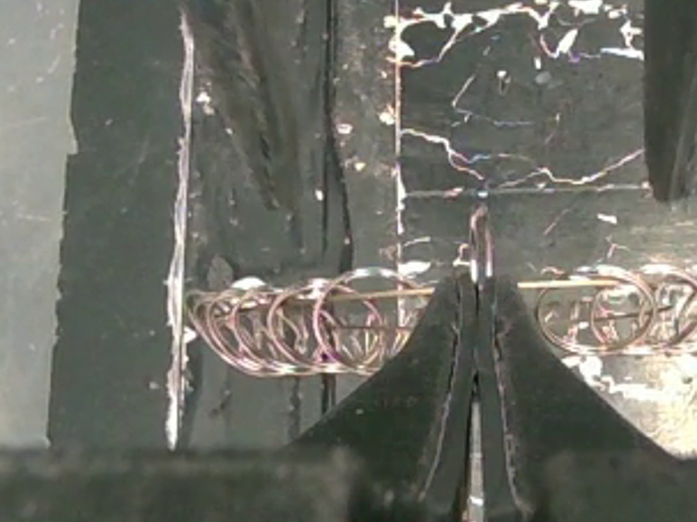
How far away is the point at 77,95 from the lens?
0.43 metres

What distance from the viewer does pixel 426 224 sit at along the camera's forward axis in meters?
0.39

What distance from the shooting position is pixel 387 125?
16.04 inches

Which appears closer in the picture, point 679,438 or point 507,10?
point 679,438

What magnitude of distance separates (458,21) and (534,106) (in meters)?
0.05

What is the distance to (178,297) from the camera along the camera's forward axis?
0.41m

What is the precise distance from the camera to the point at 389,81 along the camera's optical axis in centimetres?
41.0

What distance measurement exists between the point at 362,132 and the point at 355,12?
2.32 inches

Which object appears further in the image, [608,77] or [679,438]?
[608,77]

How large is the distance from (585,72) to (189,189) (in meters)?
0.18

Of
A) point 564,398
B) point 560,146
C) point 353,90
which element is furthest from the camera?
point 353,90

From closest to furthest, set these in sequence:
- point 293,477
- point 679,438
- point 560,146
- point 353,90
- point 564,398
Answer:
1. point 293,477
2. point 564,398
3. point 679,438
4. point 560,146
5. point 353,90

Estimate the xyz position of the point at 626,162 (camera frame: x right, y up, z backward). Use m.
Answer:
(0.121, 0.043, -0.379)

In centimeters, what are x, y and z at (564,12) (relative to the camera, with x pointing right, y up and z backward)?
(9.8, 11.3, -39.5)

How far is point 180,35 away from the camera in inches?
16.94

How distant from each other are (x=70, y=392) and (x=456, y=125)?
0.20 meters

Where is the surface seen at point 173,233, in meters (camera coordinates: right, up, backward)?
(-0.076, 0.013, -0.415)

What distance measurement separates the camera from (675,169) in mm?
129

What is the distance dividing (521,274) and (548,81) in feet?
0.29

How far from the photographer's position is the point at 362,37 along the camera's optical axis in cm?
41.7

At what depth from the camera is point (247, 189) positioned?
0.41 meters

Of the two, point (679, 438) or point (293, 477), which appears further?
point (679, 438)

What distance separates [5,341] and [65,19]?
151 millimetres
